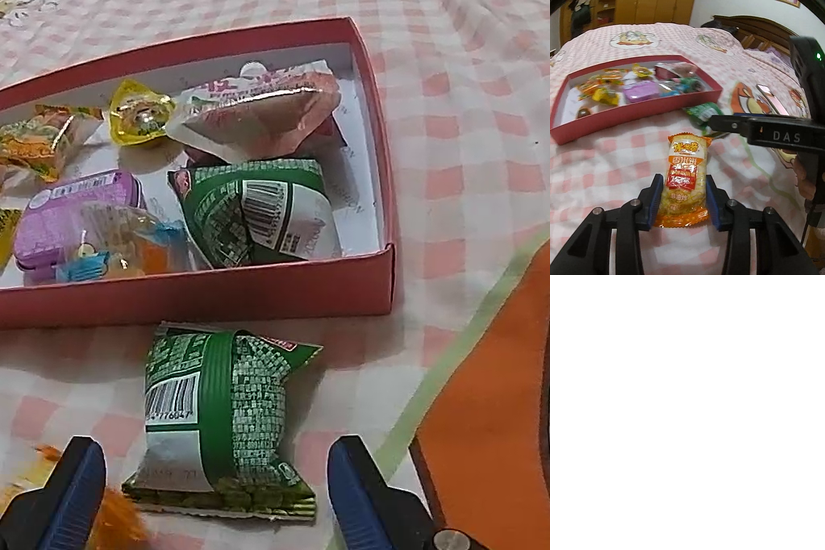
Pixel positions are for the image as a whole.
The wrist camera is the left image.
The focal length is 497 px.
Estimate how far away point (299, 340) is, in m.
0.16
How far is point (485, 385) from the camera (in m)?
0.14
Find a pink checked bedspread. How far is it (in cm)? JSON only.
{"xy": [501, 45], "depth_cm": 22.1}
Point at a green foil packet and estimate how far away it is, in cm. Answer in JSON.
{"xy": [219, 423], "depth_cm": 12.7}
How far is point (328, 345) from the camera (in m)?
0.16
